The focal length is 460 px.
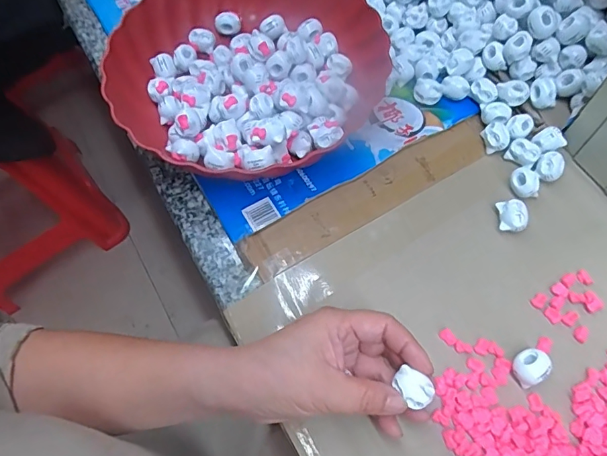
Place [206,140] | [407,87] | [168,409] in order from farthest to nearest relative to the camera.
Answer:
[407,87], [206,140], [168,409]

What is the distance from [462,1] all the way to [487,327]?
1.019 ft

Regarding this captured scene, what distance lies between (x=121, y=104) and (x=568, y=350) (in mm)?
404

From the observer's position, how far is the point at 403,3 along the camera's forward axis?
0.46m

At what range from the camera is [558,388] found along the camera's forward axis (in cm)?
31.6

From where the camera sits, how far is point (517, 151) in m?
0.39

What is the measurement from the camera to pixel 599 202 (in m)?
0.38

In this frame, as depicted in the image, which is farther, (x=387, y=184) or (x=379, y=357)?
(x=387, y=184)

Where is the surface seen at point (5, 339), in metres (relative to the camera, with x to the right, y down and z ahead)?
(-0.199, 0.074, 0.307)

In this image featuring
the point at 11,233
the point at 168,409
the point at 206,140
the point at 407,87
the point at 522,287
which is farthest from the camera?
the point at 11,233

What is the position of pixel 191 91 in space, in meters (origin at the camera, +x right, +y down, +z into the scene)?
(-0.098, -0.120, 0.404)

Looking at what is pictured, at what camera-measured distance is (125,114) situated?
1.250ft

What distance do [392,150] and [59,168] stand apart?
40.49 inches

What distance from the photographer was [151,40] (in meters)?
0.43

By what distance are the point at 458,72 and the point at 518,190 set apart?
0.413ft

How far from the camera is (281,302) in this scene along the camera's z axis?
35.8 cm

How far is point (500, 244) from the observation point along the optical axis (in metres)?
0.37

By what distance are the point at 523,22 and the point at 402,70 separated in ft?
0.36

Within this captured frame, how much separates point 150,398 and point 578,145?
1.296ft

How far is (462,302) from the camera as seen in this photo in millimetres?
353

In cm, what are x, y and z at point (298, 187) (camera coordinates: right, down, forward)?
(-0.4, -3.5, 39.1)

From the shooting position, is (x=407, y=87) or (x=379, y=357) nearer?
(x=379, y=357)

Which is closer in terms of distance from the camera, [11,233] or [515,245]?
[515,245]
